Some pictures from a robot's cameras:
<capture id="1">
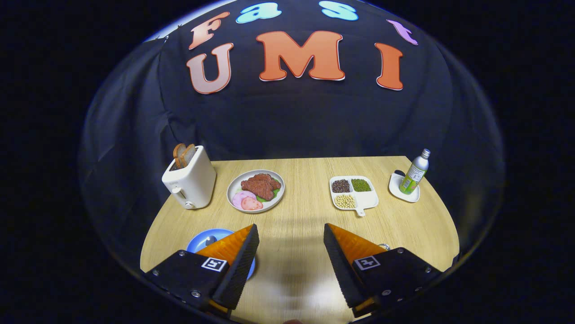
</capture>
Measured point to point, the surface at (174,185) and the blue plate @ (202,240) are 20cm apart.
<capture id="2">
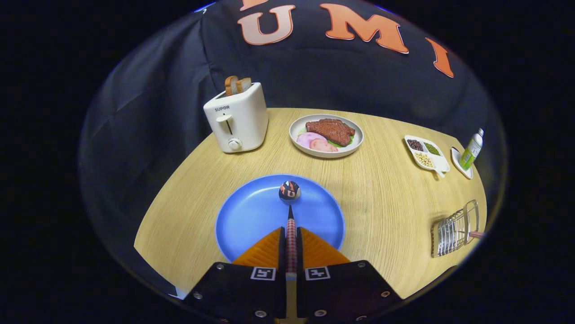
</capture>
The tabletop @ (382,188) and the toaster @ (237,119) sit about 36cm from each other.
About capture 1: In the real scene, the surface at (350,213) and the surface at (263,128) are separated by 59cm, point to point.
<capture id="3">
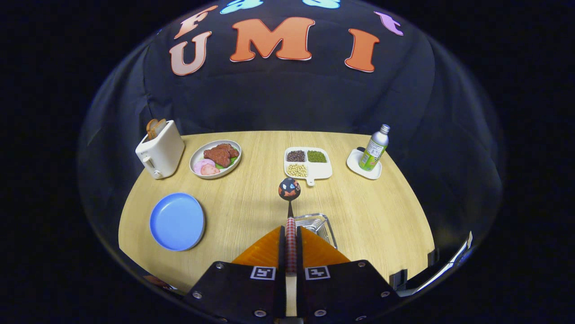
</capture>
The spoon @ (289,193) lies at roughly 20cm from the camera.
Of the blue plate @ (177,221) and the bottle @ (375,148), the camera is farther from the bottle.
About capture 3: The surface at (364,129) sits 75cm from the camera.
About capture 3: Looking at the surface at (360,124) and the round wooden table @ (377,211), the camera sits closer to the round wooden table @ (377,211).
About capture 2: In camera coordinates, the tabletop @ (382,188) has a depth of 26cm.
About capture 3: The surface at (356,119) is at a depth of 70cm.
